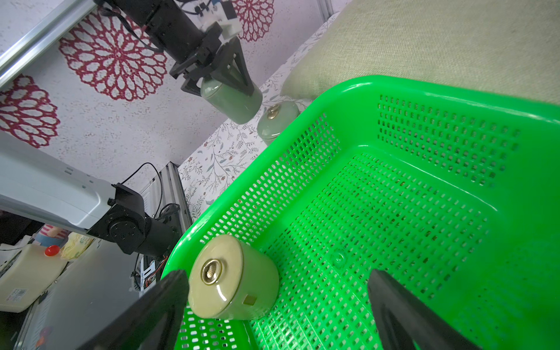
Prompt: What is the Euclidean distance from the gripper fingertips to the bright green basket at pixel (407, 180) in cm?
Response: 24.1

Prompt: By how much, and which way, is the beige canister off to the side of the gripper in cm? Count right as positive.
Response: -4.6

Prompt: How much distance separates the camera from the beige canister in cm?
Response: 20.2

